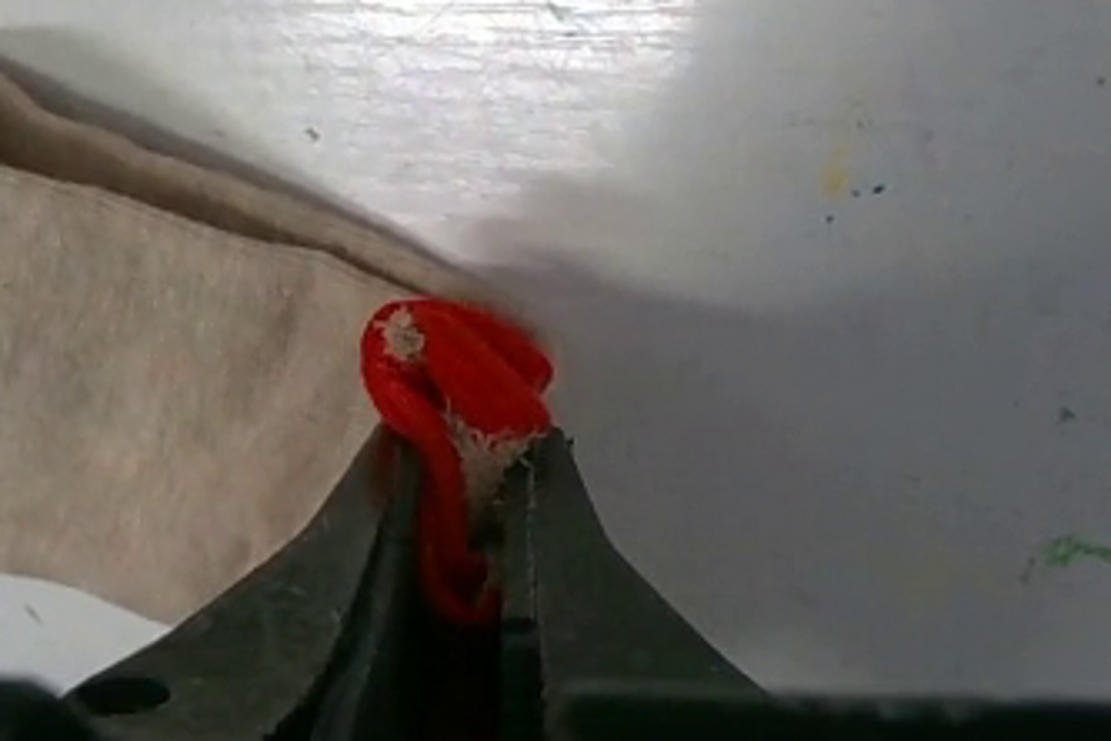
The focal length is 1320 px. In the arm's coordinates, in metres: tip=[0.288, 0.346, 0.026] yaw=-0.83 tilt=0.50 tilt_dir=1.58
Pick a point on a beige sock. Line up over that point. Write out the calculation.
Beige sock: pixel (81, 342)
Where the gripper would land: (521, 389)
Offset right in the image ≈ -0.059 m
Offset up in the image ≈ -0.003 m
Image right, in the arm's axes = (cos(yaw), sin(yaw)) = (cos(-0.83), sin(-0.83)) = (0.675, -0.738)
Image up, in the arm's axes = (-sin(yaw), cos(yaw)) = (0.738, 0.675)
Move = offset right × image right + offset up × image up = -0.059 × (0.675, -0.738) + (-0.003) × (0.738, 0.675) = (-0.042, 0.042) m
Goal = tip + move = (0.288, 0.346) + (-0.042, 0.042) = (0.246, 0.388) m
Distance to move = √((-0.042)² + 0.042²) = 0.059 m
Already lined up (within 0.02 m)? 0.059 ≥ 0.02, so no
